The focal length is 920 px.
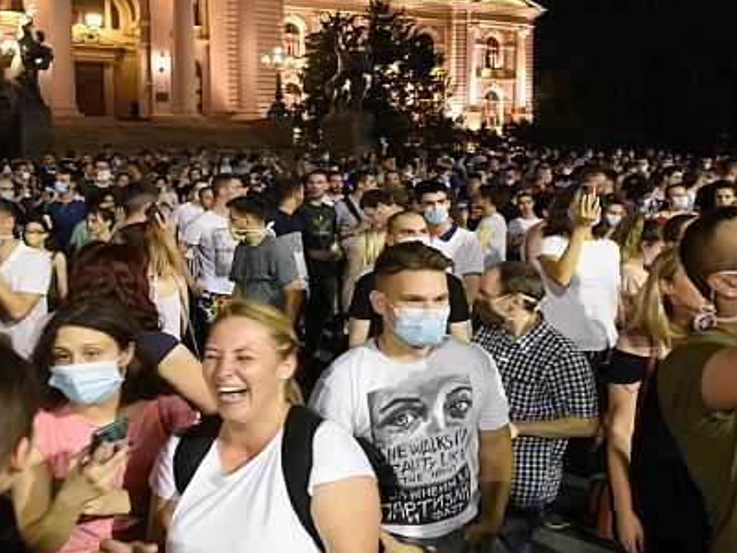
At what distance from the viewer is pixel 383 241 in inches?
265

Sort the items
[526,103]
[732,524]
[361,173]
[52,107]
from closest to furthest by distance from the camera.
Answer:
[732,524] → [361,173] → [52,107] → [526,103]

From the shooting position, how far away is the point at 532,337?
4.24 metres

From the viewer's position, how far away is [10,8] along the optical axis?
4640cm

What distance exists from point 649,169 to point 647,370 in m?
17.4

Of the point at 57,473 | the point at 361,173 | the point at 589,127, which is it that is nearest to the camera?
the point at 57,473

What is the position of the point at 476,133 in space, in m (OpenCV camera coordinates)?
(5.76, -7.64, 49.05)

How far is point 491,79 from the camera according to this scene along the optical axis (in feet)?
236

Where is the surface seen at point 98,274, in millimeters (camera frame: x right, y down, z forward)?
(-1217, -8, 4105)

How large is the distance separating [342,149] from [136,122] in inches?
558

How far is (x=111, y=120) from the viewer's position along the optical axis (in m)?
41.6

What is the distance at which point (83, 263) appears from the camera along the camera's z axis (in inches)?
167

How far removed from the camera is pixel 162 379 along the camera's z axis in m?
3.52

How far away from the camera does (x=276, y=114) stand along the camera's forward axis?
42690 millimetres

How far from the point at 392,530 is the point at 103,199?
6654 millimetres

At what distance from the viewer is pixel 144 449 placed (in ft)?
11.0

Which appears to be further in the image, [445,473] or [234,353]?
[445,473]

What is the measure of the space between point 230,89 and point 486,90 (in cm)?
2809

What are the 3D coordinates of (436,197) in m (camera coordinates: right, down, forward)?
(0.55, -0.64, 7.42)

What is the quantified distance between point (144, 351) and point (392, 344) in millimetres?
956

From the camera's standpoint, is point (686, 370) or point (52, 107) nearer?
point (686, 370)

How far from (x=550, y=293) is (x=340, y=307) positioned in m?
3.61

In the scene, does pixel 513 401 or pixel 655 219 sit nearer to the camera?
pixel 513 401
